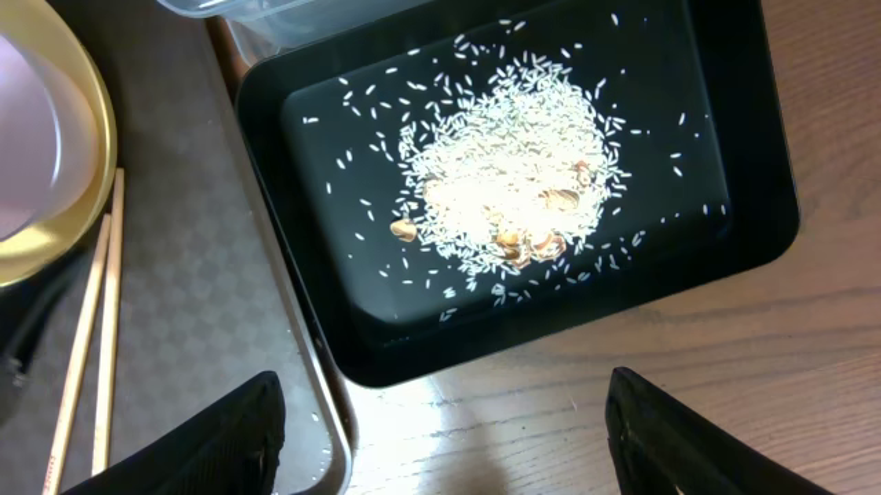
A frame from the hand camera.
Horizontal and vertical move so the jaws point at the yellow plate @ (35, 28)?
left 0.213 m, up 0.078 m

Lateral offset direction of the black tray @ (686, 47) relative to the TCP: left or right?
right

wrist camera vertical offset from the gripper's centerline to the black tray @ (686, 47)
up 0.069 m

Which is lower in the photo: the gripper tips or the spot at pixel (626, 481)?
the spot at pixel (626, 481)

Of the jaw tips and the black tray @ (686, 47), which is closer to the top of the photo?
the black tray @ (686, 47)

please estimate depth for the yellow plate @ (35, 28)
0.235 m

